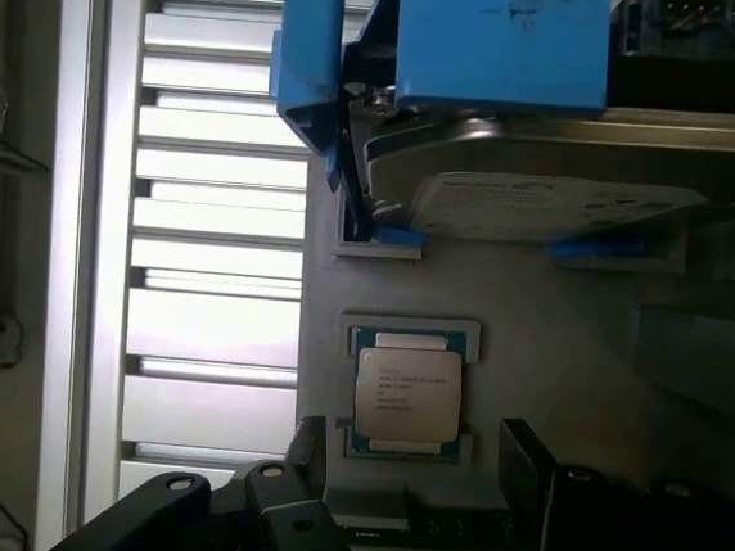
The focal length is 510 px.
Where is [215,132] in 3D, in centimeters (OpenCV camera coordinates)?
(-6.7, -6.3, 22.4)

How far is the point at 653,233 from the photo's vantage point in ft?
0.555

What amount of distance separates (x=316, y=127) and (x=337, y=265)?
0.471 ft

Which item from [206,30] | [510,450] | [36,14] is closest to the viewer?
[510,450]

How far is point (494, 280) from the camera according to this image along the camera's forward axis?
0.705 ft

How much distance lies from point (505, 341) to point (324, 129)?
16.2 centimetres

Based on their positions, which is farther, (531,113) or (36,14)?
(36,14)

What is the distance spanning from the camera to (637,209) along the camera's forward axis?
12.1 centimetres

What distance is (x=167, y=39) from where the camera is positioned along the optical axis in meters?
0.224

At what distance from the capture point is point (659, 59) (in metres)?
0.066

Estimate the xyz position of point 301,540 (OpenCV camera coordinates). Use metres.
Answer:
(-0.010, 0.040, 0.074)

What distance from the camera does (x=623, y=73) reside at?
0.219 feet

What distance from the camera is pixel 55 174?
0.224 m

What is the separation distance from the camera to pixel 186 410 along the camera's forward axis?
0.227 m

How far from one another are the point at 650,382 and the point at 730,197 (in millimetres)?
133

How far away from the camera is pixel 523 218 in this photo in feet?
0.491

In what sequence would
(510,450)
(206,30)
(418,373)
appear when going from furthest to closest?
(206,30), (418,373), (510,450)

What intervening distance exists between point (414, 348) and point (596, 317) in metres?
0.080

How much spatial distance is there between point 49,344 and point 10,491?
1152mm

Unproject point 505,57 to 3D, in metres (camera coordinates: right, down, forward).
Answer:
(0.017, -0.026, 0.061)

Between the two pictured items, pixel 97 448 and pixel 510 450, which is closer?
pixel 510 450

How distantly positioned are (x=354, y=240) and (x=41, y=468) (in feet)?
0.587

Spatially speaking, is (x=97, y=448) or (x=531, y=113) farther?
(x=97, y=448)
